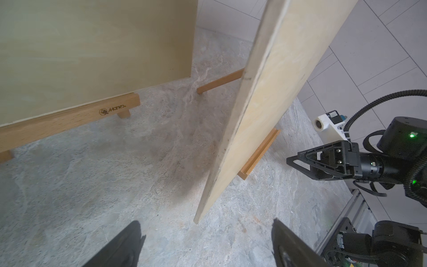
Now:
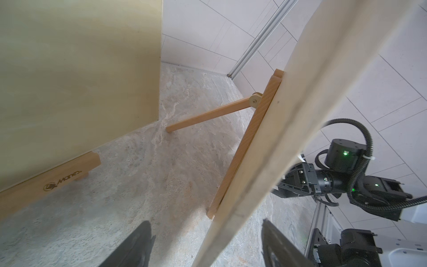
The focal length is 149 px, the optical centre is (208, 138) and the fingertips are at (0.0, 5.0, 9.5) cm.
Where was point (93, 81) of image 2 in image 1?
[137, 23]
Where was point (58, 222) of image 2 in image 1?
[108, 145]
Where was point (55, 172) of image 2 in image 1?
[107, 102]
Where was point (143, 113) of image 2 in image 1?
[177, 66]
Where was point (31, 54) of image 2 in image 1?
out of view
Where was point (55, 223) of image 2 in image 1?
[106, 146]
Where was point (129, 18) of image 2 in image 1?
out of view
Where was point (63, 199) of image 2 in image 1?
[112, 130]
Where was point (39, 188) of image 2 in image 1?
[96, 111]
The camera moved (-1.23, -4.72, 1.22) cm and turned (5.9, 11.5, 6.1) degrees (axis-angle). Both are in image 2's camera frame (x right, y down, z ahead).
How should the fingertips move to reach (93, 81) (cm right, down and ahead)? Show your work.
Match in image 1: (137, 23)
Lens distortion: small, but non-square pixels can throw off triangulation
Depth ≈ 17.5 cm
Right of the camera ≈ -13.4 cm
Down from the camera ≈ -6.3 cm
From the fingertips = (right, down, depth) - fingertips = (-13.4, -6.3, 17.5) - (0.0, 5.0, 9.5) = (-13.4, -11.3, 8.0) cm
Would closing now pinch that exact spot? no
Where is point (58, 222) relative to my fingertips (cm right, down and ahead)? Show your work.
Match in image 1: (108, 145)
Lens distortion: small, but non-square pixels can throw off triangulation
Depth ≈ 19.2 cm
Right of the camera ≈ -19.3 cm
Down from the camera ≈ 10.1 cm
From the fingertips = (right, down, depth) - fingertips = (-19.3, 10.1, 19.2) - (0.0, 5.0, 9.5) = (-19.3, 5.1, 9.7) cm
Would closing now pinch that exact spot? no
